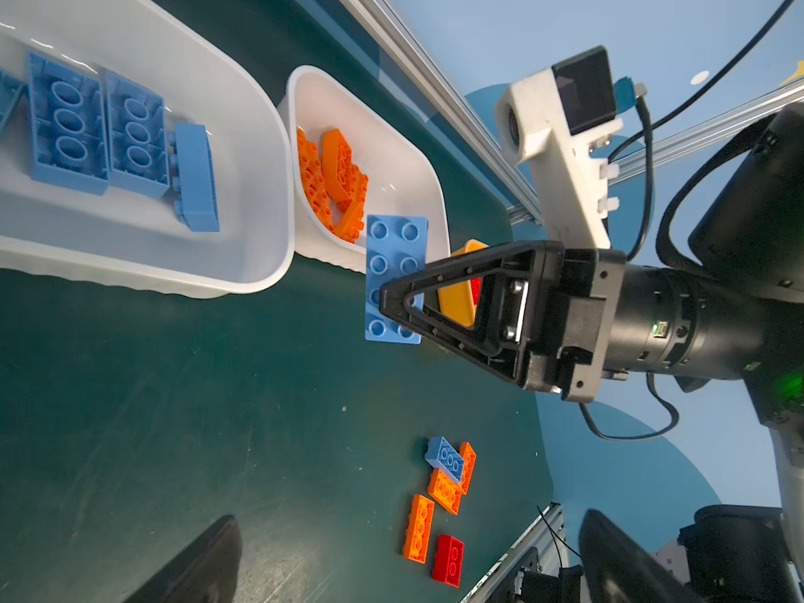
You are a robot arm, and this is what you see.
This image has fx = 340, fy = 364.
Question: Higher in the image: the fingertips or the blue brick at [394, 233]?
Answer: the blue brick at [394, 233]

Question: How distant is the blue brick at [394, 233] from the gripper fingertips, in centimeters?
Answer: 12.5 centimeters

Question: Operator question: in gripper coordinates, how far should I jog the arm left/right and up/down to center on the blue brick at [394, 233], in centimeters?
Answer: 0.9 centimeters left, 4.6 centimeters up

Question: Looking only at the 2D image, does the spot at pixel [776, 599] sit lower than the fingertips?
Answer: yes

